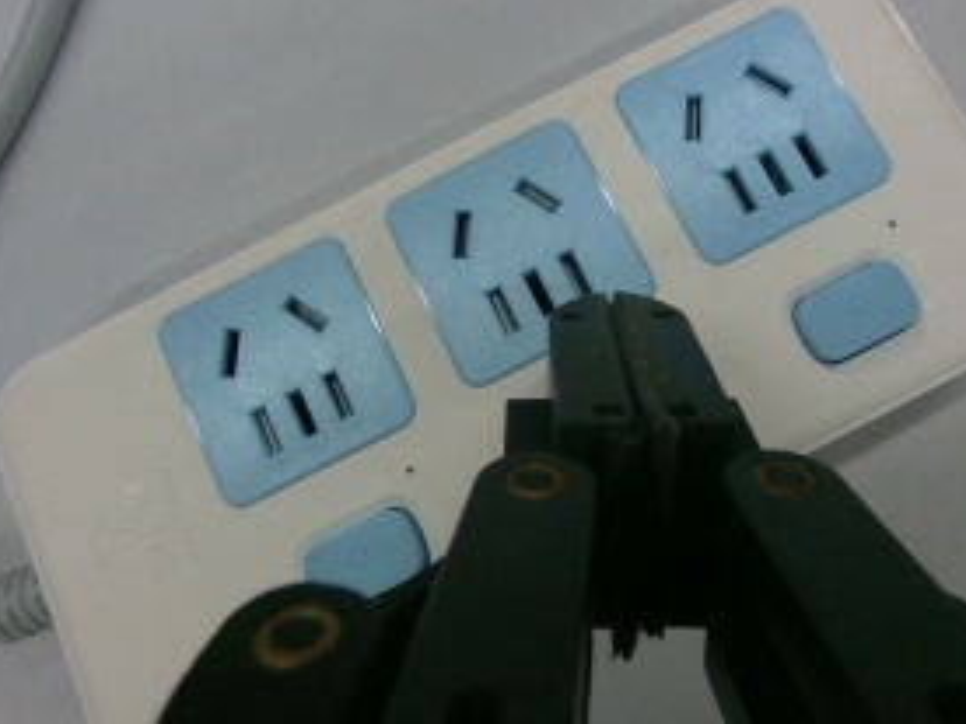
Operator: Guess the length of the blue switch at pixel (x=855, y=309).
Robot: 18 mm.
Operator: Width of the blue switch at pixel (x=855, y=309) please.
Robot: 12 mm.
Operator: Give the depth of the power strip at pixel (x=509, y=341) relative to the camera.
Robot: 120 mm.
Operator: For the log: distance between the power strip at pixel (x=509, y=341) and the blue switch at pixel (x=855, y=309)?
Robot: 53 mm.
